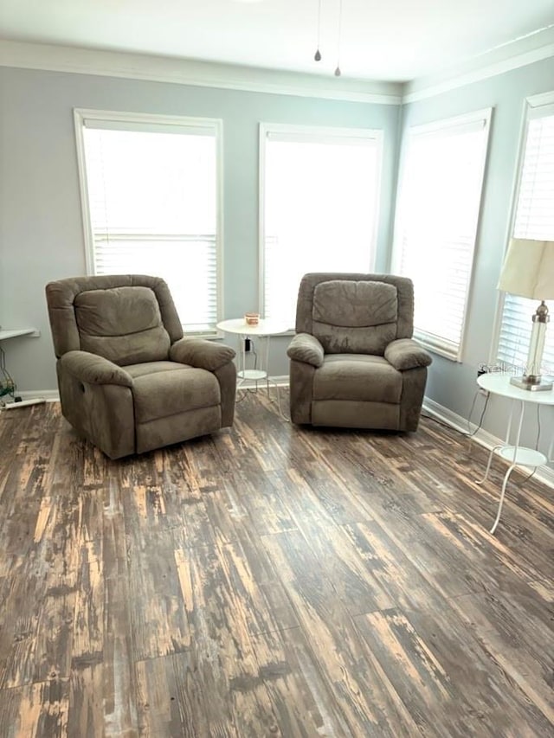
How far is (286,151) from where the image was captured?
4402 mm

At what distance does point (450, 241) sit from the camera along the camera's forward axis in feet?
13.2

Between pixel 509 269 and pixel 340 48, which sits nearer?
pixel 509 269

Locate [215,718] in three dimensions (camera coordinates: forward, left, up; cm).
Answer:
(164, 19, -107)

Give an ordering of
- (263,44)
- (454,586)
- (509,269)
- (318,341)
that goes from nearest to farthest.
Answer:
(454,586) → (509,269) → (263,44) → (318,341)

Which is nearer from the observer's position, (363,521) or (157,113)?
(363,521)

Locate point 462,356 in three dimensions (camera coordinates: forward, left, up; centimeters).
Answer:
(395, -137, 10)

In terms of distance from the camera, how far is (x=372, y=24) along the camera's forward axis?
10.1ft

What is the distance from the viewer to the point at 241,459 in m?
3.39

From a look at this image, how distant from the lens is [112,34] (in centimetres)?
340

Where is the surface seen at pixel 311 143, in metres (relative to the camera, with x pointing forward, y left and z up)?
(4.43, -0.28, 1.86)

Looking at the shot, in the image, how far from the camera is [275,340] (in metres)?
4.78

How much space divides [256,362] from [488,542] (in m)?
2.67

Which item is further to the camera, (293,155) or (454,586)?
(293,155)

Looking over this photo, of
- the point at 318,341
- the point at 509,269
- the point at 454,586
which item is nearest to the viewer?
the point at 454,586

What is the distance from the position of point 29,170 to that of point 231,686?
367 centimetres

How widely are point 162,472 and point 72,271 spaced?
1.92m

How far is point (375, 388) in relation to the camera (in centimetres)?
366

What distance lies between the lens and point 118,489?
2980mm

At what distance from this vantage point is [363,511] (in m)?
2.82

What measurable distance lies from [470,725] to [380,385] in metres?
2.25

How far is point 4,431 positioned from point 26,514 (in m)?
1.22

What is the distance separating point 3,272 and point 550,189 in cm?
374
